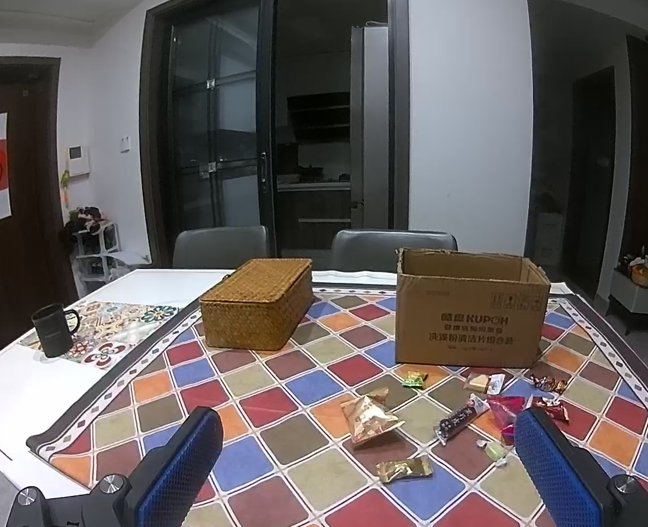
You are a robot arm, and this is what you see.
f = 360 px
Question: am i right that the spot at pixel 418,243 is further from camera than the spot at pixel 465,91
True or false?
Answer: False

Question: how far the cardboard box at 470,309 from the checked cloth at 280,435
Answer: I get 31.4 centimetres.

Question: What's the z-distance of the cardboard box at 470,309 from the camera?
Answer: Roughly 47.3 centimetres from the viewpoint.

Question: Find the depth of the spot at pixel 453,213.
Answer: The spot at pixel 453,213 sits about 158.8 centimetres away.

